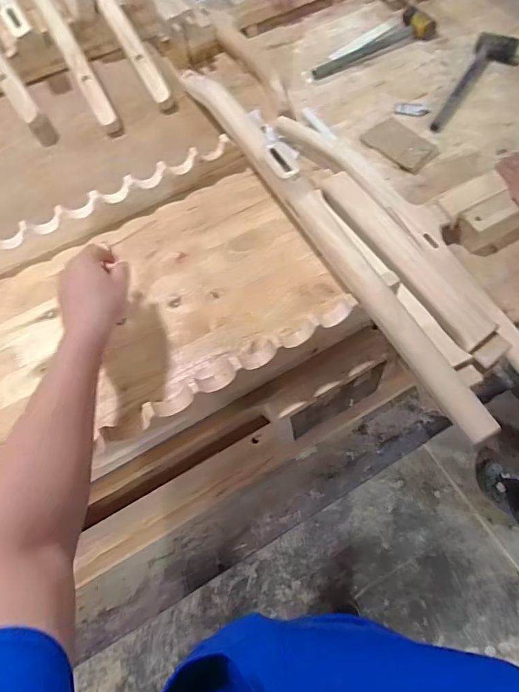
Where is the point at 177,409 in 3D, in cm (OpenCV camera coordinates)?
(-8.5, 6.7, 48.4)

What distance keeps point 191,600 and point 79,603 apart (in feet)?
2.438

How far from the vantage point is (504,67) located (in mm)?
963

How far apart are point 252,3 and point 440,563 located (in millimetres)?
1551

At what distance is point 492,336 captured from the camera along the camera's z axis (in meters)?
0.559

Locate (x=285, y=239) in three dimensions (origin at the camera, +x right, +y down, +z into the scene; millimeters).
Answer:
(37, -146, 620)

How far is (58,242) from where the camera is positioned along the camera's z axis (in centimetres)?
65.7

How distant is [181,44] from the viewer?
108.0 centimetres

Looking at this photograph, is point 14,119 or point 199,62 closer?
point 14,119

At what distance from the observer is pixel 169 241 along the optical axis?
64.3cm

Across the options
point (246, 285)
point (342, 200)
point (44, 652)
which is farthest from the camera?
point (342, 200)

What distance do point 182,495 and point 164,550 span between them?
0.083m

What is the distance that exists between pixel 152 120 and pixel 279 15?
1.882 ft

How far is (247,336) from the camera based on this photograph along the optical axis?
56.2 cm

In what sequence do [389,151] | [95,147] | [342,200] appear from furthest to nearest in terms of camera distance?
[389,151]
[95,147]
[342,200]

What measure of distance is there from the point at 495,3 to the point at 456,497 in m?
1.356

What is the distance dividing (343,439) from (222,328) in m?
0.264

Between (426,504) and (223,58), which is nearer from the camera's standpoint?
(223,58)

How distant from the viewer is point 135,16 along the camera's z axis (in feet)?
2.849

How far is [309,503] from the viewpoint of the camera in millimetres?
647

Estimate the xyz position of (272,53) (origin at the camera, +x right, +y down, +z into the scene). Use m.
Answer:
(0.035, -0.707, 1.085)

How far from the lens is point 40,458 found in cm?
35.7
